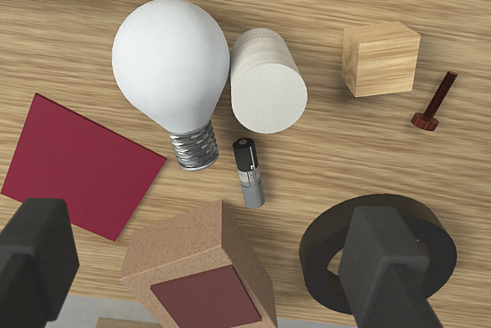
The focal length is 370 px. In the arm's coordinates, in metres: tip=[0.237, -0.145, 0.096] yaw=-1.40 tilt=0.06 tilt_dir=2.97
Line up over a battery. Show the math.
Battery: at (249, 172)
Where the gripper would land: (216, 83)
Gap right in the picture ≈ 0.023 m
Gap up in the picture ≈ -0.073 m
Picture right, in the arm's axes = (cos(yaw), sin(yaw)) = (cos(-1.40), sin(-1.40)) = (0.170, -0.985)
Picture up, in the arm's axes = (-sin(yaw), cos(yaw)) = (0.985, 0.170)
Move = gap right × picture right + gap up × picture up = 0.023 × (0.170, -0.985) + (-0.073) × (0.985, 0.170) = (-0.068, -0.035) m
New position = tip + move = (0.237, -0.145) + (-0.068, -0.035) = (0.169, -0.180) m
Distance to move = √((-0.068)² + (-0.035)²) = 0.076 m
Lined up to begin with (within 0.02 m)? 0.076 ≥ 0.02, so no
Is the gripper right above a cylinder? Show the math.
Cylinder: at (265, 82)
Where the gripper would land: (216, 83)
Gap right in the picture ≈ 0.021 m
Gap up in the picture ≈ 0.006 m
Picture right, in the arm's axes = (cos(yaw), sin(yaw)) = (cos(-1.40), sin(-1.40)) = (0.170, -0.985)
Picture up, in the arm's axes = (-sin(yaw), cos(yaw)) = (0.985, 0.170)
Move = gap right × picture right + gap up × picture up = 0.021 × (0.170, -0.985) + 0.006 × (0.985, 0.170) = (0.009, -0.020) m
New position = tip + move = (0.237, -0.145) + (0.009, -0.020) = (0.246, -0.165) m
Distance to move = √(0.009² + (-0.020)²) = 0.022 m
Lined up (within 0.02 m)? 0.022 ≥ 0.02, so no
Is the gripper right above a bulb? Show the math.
Bulb: at (174, 74)
Where the gripper would land: (216, 83)
Gap right in the picture ≈ -0.018 m
Gap up in the picture ≈ 0.008 m
Picture right, in the arm's axes = (cos(yaw), sin(yaw)) = (cos(-1.40), sin(-1.40)) = (0.170, -0.985)
Picture up, in the arm's axes = (-sin(yaw), cos(yaw)) = (0.985, 0.170)
Move = gap right × picture right + gap up × picture up = -0.018 × (0.170, -0.985) + 0.008 × (0.985, 0.170) = (0.005, 0.019) m
New position = tip + move = (0.237, -0.145) + (0.005, 0.019) = (0.242, -0.126) m
Distance to move = √(0.005² + 0.019²) = 0.01965 m
Lined up (within 0.02 m)? 0.01965 < 0.02, so yes
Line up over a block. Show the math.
Block: at (379, 59)
Where the gripper would land: (216, 83)
Gap right in the picture ≈ 0.081 m
Gap up in the picture ≈ 0.008 m
Picture right, in the arm's axes = (cos(yaw), sin(yaw)) = (cos(-1.40), sin(-1.40)) = (0.170, -0.985)
Picture up, in the arm's axes = (-sin(yaw), cos(yaw)) = (0.985, 0.170)
Move = gap right × picture right + gap up × picture up = 0.081 × (0.170, -0.985) + 0.008 × (0.985, 0.170) = (0.022, -0.078) m
New position = tip + move = (0.237, -0.145) + (0.022, -0.078) = (0.259, -0.223) m
Distance to move = √(0.022² + (-0.078)²) = 0.081 m
Lined up to begin with (within 0.02 m)? 0.081 ≥ 0.02, so no
